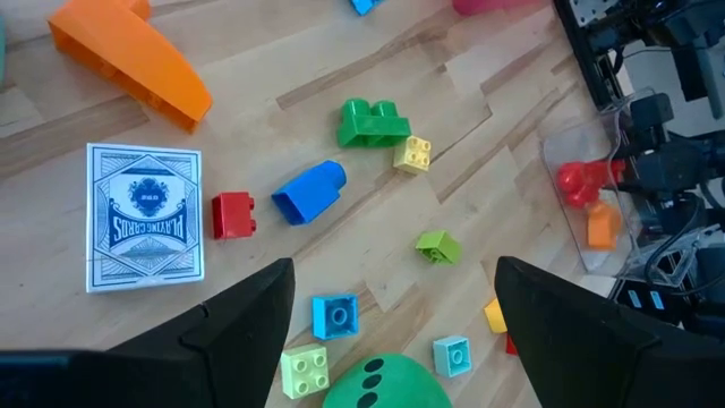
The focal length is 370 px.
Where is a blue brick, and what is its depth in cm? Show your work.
Pixel: (333, 307)
Endpoints: (313, 316), (357, 316)
Span in pixels = 357 - 313 = 44 px
Actual span ≈ 3.7 cm
Depth = focal length · actual span / span in pixels = 370 · 3.7 / 44 = 31.1 cm
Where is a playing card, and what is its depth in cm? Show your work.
Pixel: (144, 179)
Endpoints: (145, 147), (145, 286)
Span in pixels = 286 - 147 = 139 px
Actual span ≈ 9.0 cm
Depth = focal length · actual span / span in pixels = 370 · 9.0 / 139 = 24.0 cm
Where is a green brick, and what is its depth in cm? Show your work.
Pixel: (436, 245)
Endpoints: (423, 233), (456, 263)
Span in pixels = √((456 - 423)² + (263 - 233)²) = 45 px
Actual span ≈ 4.4 cm
Depth = focal length · actual span / span in pixels = 370 · 4.4 / 45 = 36.2 cm
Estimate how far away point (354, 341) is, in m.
0.329
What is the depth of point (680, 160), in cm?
43.4
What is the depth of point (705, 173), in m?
0.441
